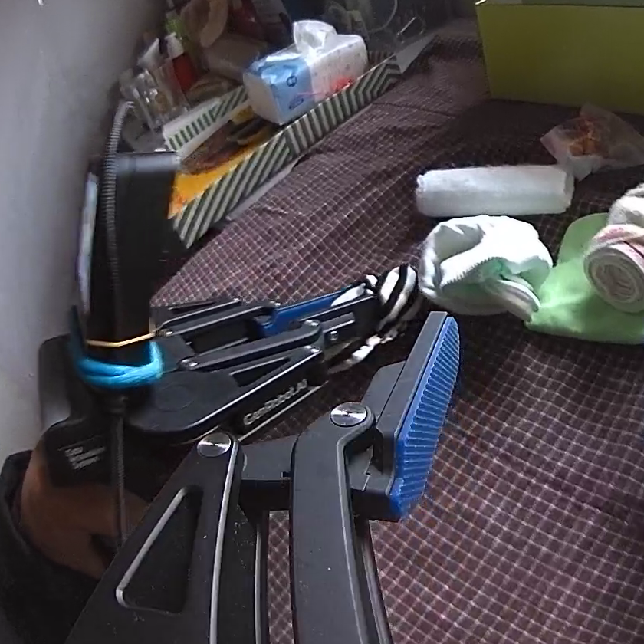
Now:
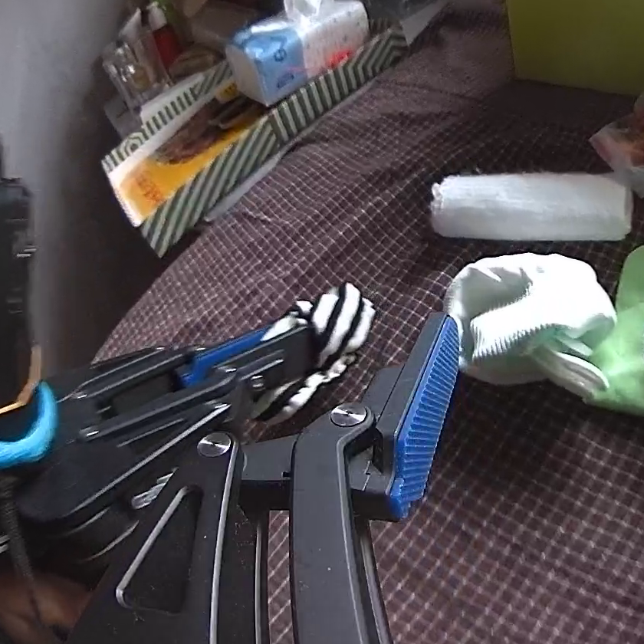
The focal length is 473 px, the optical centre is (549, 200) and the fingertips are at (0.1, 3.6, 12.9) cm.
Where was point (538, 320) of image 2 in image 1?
[487, 256]
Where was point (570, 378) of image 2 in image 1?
[511, 300]
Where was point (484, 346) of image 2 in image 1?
[448, 278]
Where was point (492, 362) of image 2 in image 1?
[454, 289]
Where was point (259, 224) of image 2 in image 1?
[277, 216]
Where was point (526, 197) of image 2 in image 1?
[488, 181]
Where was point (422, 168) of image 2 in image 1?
[410, 167]
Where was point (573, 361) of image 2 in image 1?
[512, 285]
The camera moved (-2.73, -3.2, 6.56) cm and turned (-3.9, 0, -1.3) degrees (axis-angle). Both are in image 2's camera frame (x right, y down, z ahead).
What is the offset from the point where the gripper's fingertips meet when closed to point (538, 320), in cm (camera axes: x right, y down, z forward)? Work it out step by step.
In image 1: (487, 256)
Lens distortion: small
Corrected for the turn = (487, 256) rotated by (3.9, 0, 1.3) degrees = (486, 222)
Shift in y = 222 - 320 = -98 px
Pixels from centre = 222 - 200 = 22 px
Depth = (focal length · move down - pixels from centre · move ahead) / shift = (473 · (-3.2) - 22 · 6.56) / (-98) = (-1513.6 - 144.32) / (-98) = -1657.92 / (-98) = 16.9 cm
Right of the camera = (x - centre x) · depth / focal length = (538 - 549) · 16.9 / 473 = -0.4 cm
Down from the camera = (y - centre y) · depth / focal length = (320 - 200) · 16.9 / 473 = 4.3 cm
From the fingertips = (right, down, depth) - fingertips = (-0.4, 4.3, 16.9) - (0.1, 3.6, 12.9) = (-0.5, 0.7, 4.0) cm
Between the fingers? no
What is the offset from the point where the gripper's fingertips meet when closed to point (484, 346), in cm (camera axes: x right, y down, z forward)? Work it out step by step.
In image 1: (448, 278)
Lens distortion: small
Corrected for the turn = (448, 278) rotated by (3.9, 0, 1.3) degrees = (448, 243)
Shift in y = 243 - 346 = -103 px
Pixels from centre = 243 - 200 = 43 px
Depth = (focal length · move down - pixels from centre · move ahead) / shift = (473 · (-3.2) - 43 · 6.56) / (-103) = (-1513.6 - 282.08) / (-103) = -1795.68 / (-103) = 17.4 cm
Right of the camera ≈ -2.5 cm
Down from the camera ≈ 5.6 cm
From the fingertips = (right, down, depth) - fingertips = (-2.5, 5.6, 17.4) - (0.1, 3.6, 12.9) = (-2.6, 2.0, 4.5) cm
Between the fingers? no
